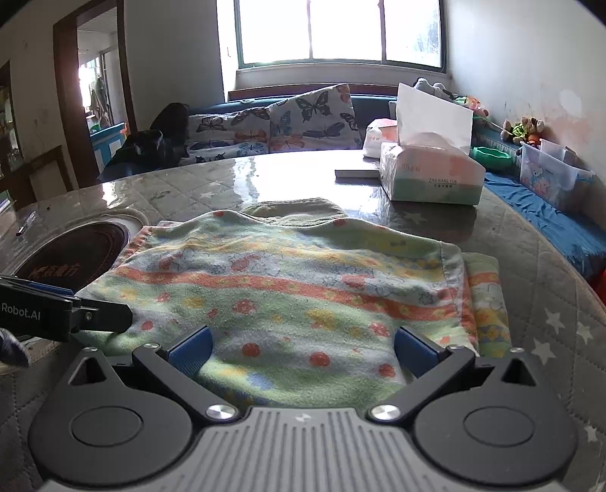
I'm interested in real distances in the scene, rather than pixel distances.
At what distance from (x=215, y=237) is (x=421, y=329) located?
0.18 m

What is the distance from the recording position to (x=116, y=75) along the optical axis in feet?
9.06

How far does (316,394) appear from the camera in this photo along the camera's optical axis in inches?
4.84

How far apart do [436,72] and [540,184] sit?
5.966 ft

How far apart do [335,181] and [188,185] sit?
237 mm

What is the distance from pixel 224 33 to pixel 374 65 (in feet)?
4.50

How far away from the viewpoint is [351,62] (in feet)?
6.99

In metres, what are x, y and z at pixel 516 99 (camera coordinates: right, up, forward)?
(1.504, 1.166, 1.305)

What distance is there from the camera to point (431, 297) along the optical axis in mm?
172

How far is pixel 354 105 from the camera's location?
1707 mm

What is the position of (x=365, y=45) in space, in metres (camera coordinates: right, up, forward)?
(0.582, 2.111, 2.059)

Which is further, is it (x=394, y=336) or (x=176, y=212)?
(x=176, y=212)

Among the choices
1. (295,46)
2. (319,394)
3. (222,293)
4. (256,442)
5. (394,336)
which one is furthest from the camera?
(295,46)

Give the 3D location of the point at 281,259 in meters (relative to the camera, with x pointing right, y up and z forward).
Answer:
(-0.017, 0.003, 0.199)

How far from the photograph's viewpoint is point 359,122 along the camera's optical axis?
5.772 feet

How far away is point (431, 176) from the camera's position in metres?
0.30

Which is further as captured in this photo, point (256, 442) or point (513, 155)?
point (513, 155)

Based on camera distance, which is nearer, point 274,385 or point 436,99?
point 274,385

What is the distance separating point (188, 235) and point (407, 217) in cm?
22.7

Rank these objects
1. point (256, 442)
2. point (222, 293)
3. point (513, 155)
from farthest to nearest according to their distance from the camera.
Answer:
1. point (513, 155)
2. point (222, 293)
3. point (256, 442)

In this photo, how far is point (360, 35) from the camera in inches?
78.42

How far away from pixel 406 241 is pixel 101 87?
182.99 inches

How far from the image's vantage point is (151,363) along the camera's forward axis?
75 millimetres
